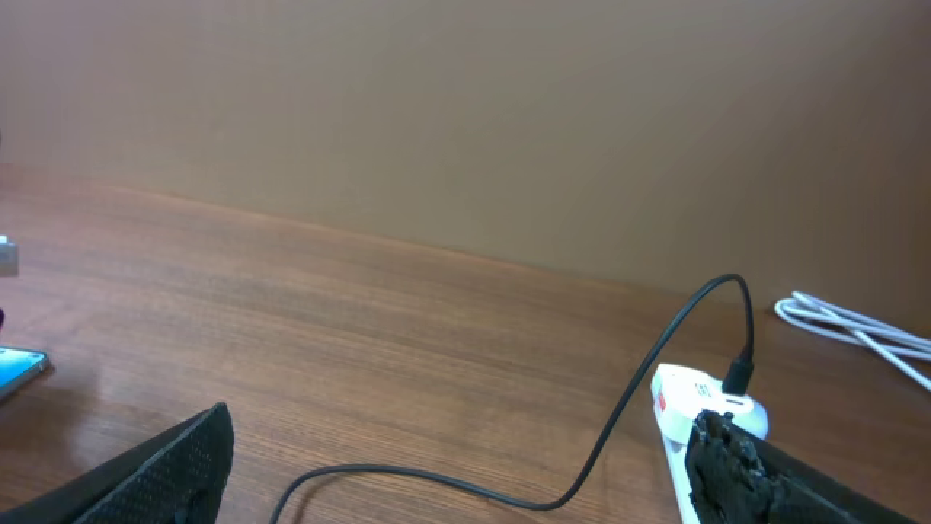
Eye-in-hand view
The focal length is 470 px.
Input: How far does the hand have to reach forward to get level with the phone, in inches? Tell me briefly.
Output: Roughly 7.8 in.
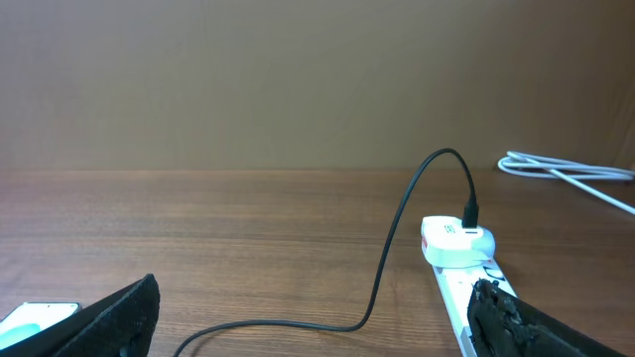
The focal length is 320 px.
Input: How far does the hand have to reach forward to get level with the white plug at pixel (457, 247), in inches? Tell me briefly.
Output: Roughly 7.5 in.
